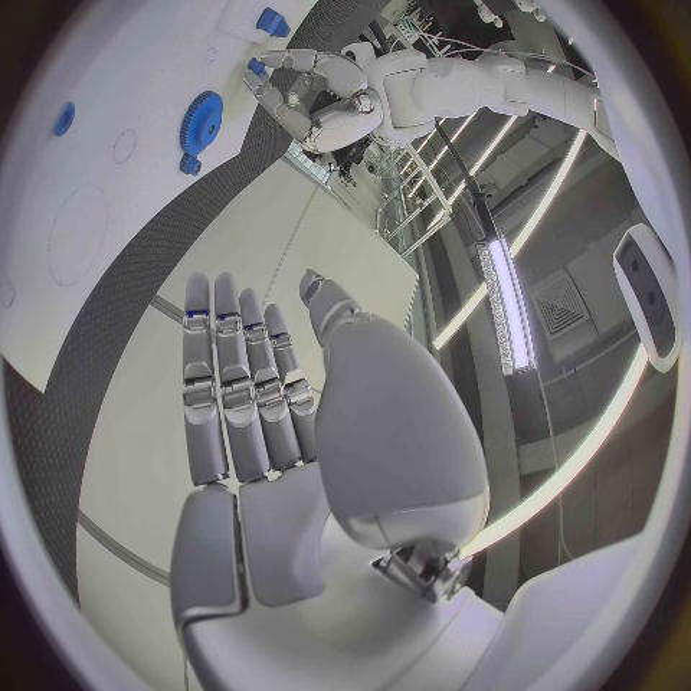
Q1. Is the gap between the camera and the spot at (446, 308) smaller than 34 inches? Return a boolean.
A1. false

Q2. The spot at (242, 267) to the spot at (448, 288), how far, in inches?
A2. 84.8

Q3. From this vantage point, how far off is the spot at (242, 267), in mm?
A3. 860

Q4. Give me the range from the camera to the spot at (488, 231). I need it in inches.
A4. 19.2

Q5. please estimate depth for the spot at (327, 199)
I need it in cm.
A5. 96.6

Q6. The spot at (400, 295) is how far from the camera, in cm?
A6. 121.2

